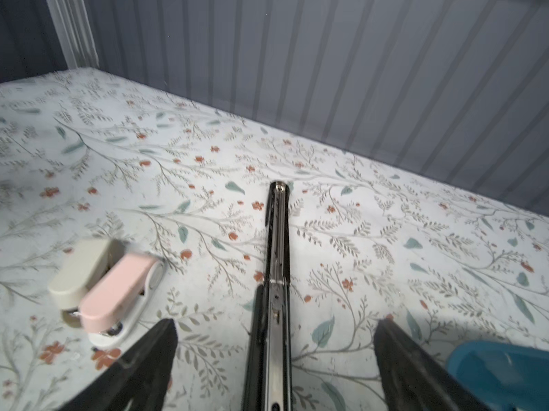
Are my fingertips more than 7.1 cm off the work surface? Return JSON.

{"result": true}

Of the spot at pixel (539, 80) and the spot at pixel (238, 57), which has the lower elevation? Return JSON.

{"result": "spot at pixel (238, 57)"}

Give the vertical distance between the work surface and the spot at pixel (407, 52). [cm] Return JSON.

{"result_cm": 17.7}

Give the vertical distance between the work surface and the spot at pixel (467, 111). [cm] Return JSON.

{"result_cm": 11.9}

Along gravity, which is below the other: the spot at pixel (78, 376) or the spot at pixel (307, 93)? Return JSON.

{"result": "spot at pixel (78, 376)"}

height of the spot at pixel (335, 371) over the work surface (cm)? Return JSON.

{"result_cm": 0.0}

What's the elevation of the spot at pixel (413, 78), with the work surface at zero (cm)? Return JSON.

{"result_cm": 14.4}

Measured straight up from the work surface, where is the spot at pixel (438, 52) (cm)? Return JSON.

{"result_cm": 18.8}

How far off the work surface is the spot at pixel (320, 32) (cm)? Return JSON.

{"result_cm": 17.1}

